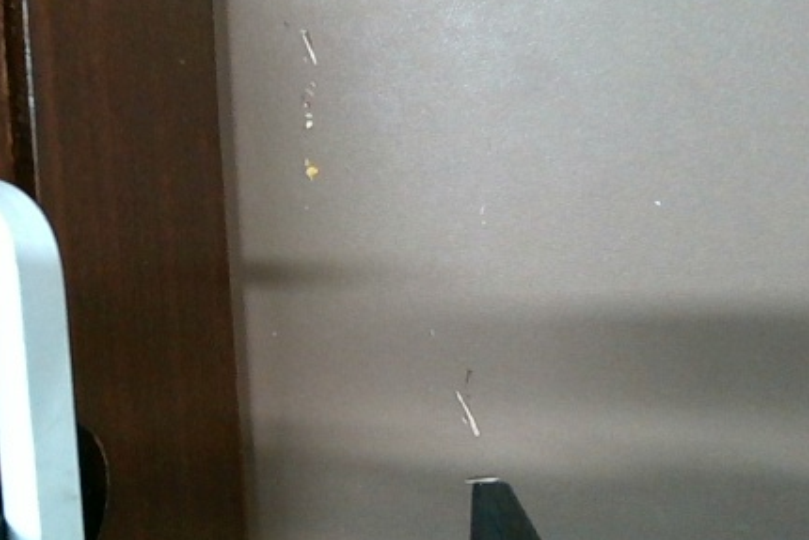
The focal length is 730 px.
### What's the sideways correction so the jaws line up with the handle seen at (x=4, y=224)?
Around 4.1 centimetres left.

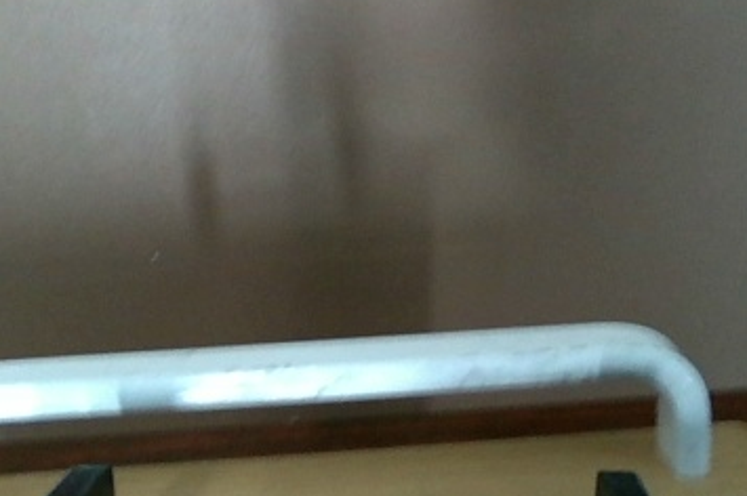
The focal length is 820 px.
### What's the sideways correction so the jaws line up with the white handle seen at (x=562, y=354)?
Around 4.2 centimetres right.

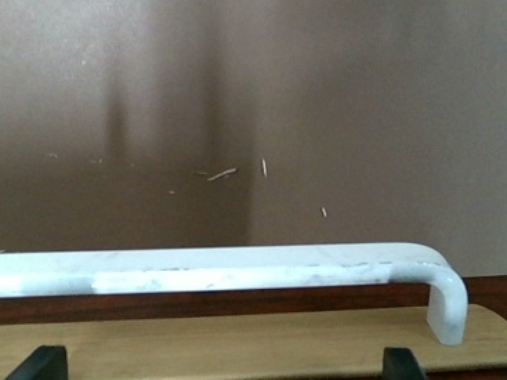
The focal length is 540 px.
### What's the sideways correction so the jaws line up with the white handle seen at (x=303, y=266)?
Around 2.4 centimetres right.

